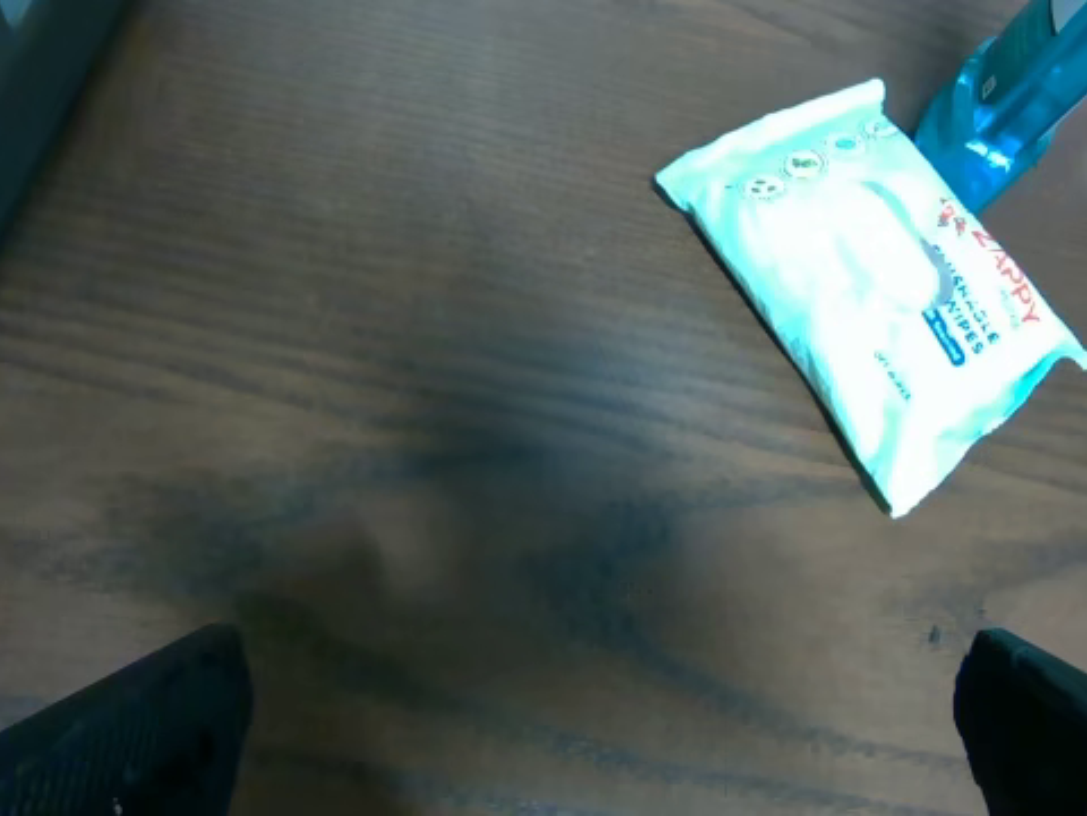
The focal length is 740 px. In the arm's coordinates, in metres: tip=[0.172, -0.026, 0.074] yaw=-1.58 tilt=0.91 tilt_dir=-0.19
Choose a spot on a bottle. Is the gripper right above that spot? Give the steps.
Bottle: at (1070, 41)
Where the gripper would land: (508, 703)
Offset right in the picture ≈ 0.145 m
Offset up in the picture ≈ 0.180 m
Picture right, in the arm's axes = (cos(yaw), sin(yaw)) = (cos(-1.58), sin(-1.58)) = (-0.009, -1.000)
Picture up, in the arm's axes = (-sin(yaw), cos(yaw)) = (1.000, -0.009)
Move = offset right × picture right + offset up × picture up = 0.145 × (-0.009, -1.000) + 0.180 × (1.000, -0.009) = (0.179, -0.147) m
Goal = tip + move = (0.172, -0.026) + (0.179, -0.147) = (0.351, -0.173) m
Distance to move = √(0.179² + (-0.147)²) = 0.232 m
Lined up (within 0.02 m)? 0.232 ≥ 0.02, so no
